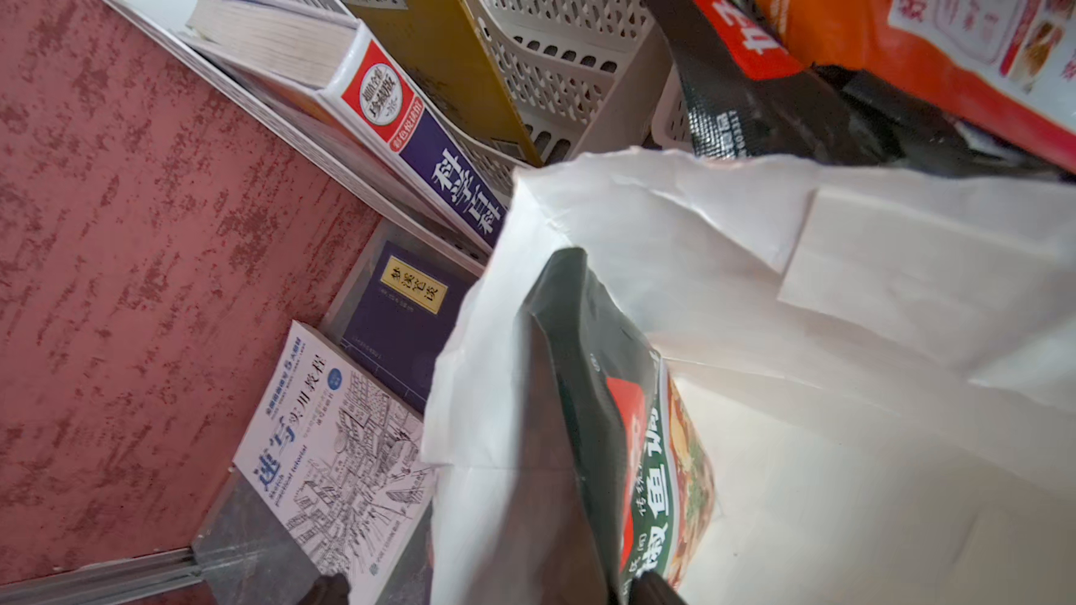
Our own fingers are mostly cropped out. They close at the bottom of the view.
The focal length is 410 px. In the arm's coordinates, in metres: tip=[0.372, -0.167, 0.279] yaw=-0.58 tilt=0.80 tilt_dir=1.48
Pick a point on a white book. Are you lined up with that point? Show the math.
White book: pixel (332, 466)
Going straight down, the gripper lands at: (634, 498)
Gap right in the picture ≈ -0.309 m
Gap up in the picture ≈ 0.021 m
Picture right, in the arm's axes = (cos(yaw), sin(yaw)) = (cos(-0.58), sin(-0.58)) = (0.836, -0.548)
Picture up, in the arm's axes = (-sin(yaw), cos(yaw)) = (0.548, 0.836)
Move = gap right × picture right + gap up × picture up = -0.309 × (0.836, -0.548) + 0.021 × (0.548, 0.836) = (-0.247, 0.187) m
New position = tip + move = (0.372, -0.167) + (-0.247, 0.187) = (0.125, 0.020) m
Length of the move = √((-0.247)² + 0.187²) = 0.310 m
Lined up (within 0.02 m)? 0.310 ≥ 0.02, so no
